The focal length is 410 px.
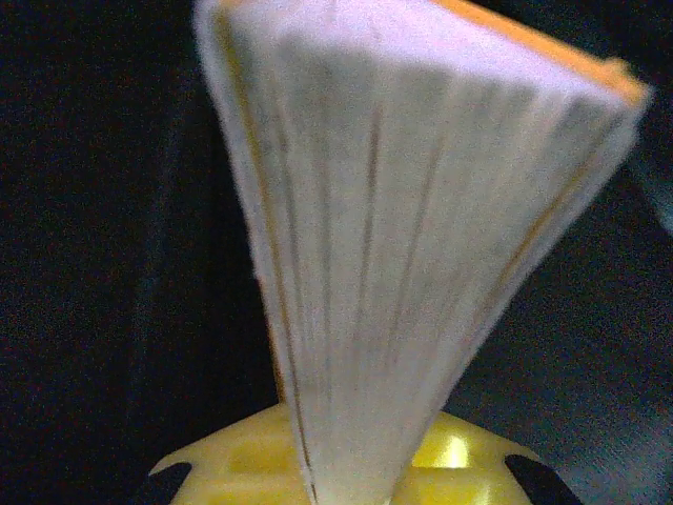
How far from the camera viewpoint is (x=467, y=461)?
0.203ft

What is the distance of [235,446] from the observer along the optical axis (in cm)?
6.8

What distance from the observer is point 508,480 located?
0.057m

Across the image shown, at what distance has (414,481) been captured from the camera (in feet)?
0.190

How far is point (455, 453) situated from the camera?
0.211ft

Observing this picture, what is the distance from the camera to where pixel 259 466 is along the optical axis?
6.8 cm
